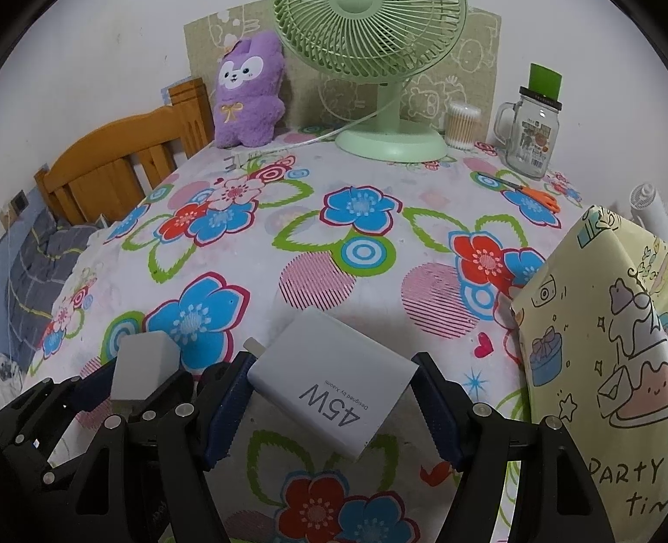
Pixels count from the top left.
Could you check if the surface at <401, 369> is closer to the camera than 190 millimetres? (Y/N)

Y

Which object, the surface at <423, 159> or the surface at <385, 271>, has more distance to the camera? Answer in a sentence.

The surface at <423, 159> is the farther one.

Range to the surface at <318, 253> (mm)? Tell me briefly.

205 millimetres from the camera.

